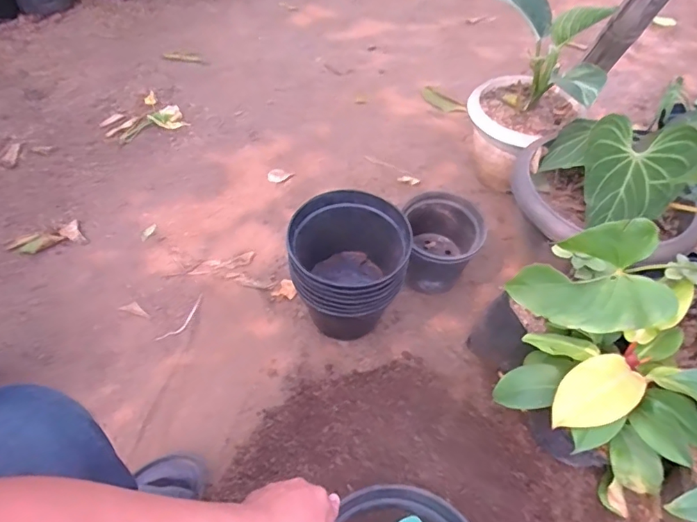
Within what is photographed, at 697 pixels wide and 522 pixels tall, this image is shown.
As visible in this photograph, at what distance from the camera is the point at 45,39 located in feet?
3.805

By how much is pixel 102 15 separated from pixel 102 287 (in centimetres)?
76.1

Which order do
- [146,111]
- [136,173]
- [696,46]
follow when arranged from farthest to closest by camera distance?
1. [696,46]
2. [146,111]
3. [136,173]

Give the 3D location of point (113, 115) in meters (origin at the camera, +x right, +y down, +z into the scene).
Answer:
(-0.501, -0.311, 1.047)

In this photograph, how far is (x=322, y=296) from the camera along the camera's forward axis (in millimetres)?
666

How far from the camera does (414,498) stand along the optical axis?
47.4 centimetres

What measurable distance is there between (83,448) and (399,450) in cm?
36.6

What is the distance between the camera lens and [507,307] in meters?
0.698

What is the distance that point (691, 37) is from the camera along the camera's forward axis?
54.51 inches

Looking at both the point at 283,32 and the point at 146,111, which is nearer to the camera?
the point at 146,111

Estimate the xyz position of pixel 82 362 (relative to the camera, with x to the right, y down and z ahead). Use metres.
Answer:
(-0.411, 0.157, 0.759)

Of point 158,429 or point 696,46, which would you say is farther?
point 696,46

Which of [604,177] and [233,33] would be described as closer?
[604,177]

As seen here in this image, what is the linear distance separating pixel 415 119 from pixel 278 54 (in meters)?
0.384

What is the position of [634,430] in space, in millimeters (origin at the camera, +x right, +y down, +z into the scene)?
(342, 204, 588)

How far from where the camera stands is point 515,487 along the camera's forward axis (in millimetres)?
653

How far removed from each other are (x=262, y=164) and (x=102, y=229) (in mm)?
327

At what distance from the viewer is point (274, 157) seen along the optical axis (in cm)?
101.7

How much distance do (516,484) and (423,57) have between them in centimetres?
100.8

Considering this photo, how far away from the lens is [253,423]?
72.5 cm

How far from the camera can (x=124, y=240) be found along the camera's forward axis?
2.912 feet

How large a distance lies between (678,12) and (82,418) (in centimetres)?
182.2

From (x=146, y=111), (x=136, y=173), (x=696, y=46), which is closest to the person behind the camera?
(x=136, y=173)
